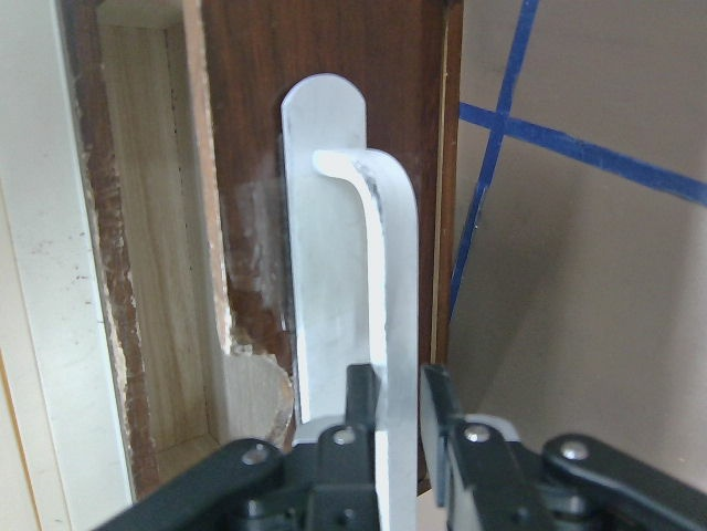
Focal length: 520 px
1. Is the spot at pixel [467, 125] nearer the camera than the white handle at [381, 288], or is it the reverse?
the white handle at [381, 288]
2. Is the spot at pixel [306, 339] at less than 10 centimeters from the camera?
no
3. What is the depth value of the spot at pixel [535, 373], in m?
0.299 meters
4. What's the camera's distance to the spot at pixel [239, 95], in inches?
5.6 inches
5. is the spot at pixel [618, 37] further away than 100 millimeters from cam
yes
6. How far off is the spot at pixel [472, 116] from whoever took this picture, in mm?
301 millimeters
